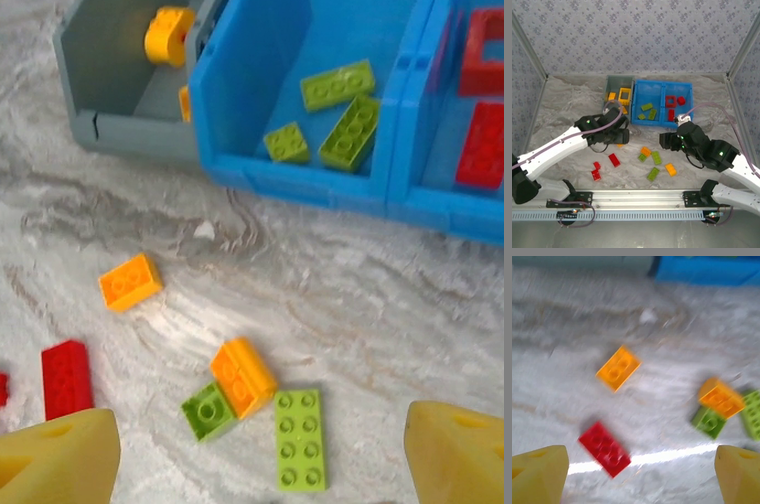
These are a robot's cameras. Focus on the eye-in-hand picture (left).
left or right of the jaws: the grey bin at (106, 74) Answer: left
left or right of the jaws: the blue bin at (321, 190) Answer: right
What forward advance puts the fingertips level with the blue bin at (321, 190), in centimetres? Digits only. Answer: 24.0
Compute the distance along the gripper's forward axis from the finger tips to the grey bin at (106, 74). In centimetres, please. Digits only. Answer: 39.2
